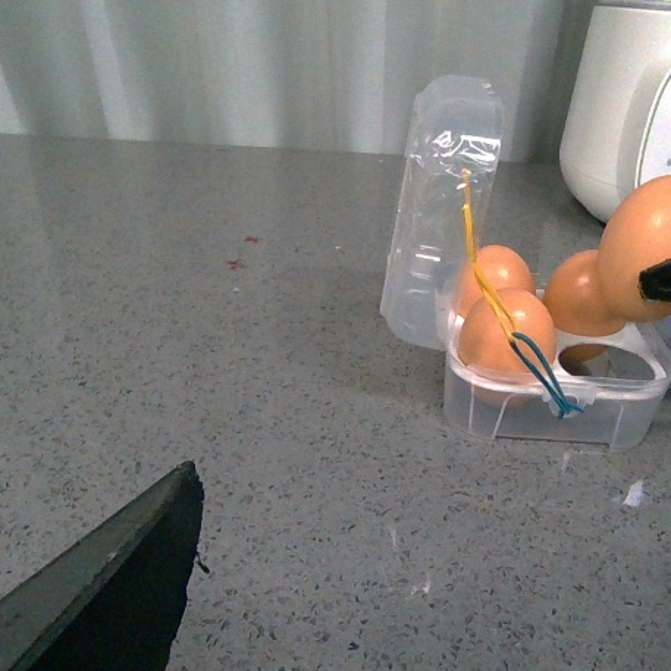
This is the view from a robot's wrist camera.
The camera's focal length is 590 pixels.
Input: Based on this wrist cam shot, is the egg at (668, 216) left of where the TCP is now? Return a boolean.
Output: False
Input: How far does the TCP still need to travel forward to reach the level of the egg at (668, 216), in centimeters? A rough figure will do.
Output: 14 centimeters
